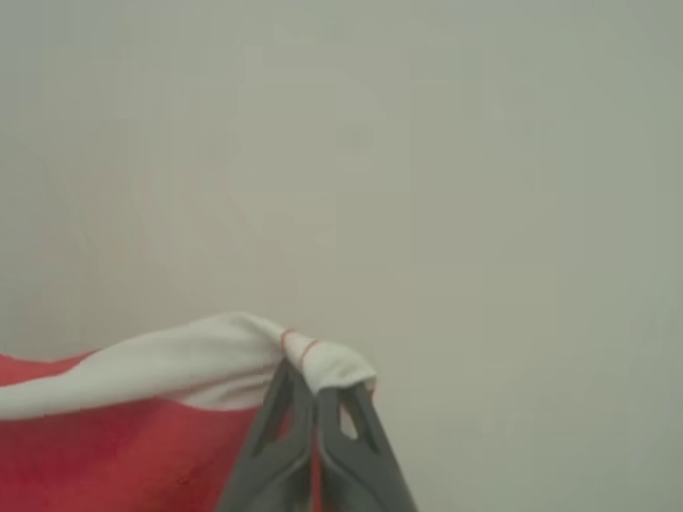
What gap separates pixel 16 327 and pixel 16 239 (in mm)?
64

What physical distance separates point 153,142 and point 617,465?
355 millimetres

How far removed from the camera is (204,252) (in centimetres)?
35.9

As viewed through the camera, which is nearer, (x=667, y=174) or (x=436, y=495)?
(x=667, y=174)

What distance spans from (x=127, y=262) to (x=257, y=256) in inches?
3.51

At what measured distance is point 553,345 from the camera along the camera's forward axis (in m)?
0.34

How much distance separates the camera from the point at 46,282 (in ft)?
1.25

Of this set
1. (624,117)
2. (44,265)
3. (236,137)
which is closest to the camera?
(624,117)

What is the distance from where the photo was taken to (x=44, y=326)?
38.6 centimetres

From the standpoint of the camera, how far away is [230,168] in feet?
1.14

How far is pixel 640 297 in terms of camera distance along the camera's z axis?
32.3cm

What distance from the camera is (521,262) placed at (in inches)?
13.02

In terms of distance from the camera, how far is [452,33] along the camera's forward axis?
0.32 meters

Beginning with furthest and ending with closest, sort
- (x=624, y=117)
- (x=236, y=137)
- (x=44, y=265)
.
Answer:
(x=44, y=265)
(x=236, y=137)
(x=624, y=117)

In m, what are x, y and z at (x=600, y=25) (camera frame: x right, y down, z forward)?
(0.132, -0.116, 0.304)

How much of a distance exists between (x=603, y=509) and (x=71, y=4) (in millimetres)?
455

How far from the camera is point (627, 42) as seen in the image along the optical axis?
0.30 m

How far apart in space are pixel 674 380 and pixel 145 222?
13.42 inches

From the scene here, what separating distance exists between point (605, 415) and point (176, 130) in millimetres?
316

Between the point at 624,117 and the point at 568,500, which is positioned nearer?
the point at 624,117

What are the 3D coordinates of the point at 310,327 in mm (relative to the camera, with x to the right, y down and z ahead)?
(-19, 46, 356)

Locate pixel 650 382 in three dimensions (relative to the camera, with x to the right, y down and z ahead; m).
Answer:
(0.188, 0.076, 0.329)

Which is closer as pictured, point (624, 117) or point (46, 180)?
point (624, 117)
